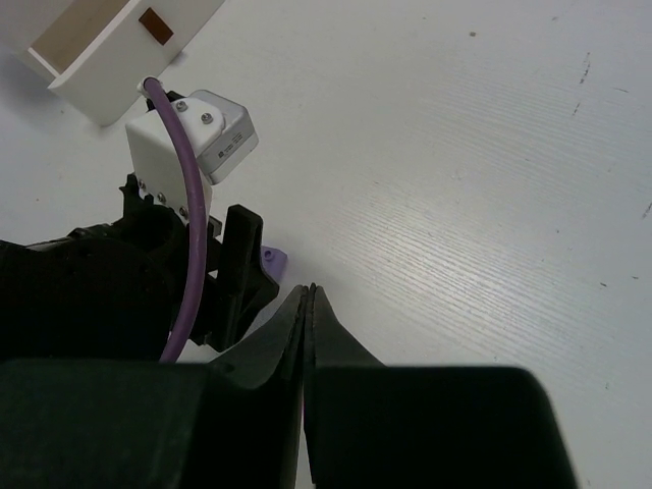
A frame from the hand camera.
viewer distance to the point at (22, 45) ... 18.5 inches
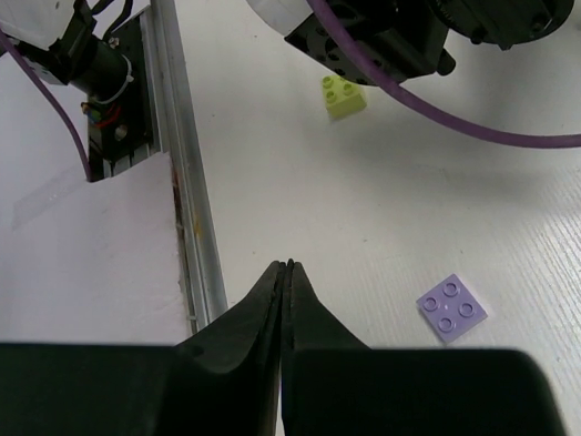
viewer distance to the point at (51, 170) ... 22.7 inches
